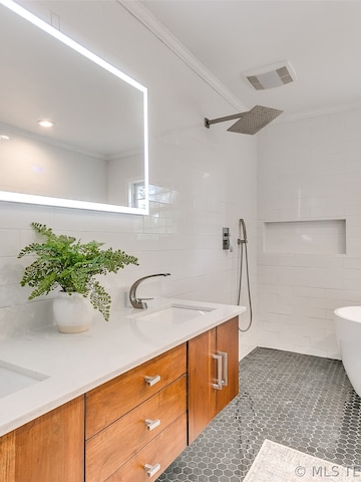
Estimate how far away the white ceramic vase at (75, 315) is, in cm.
132.6
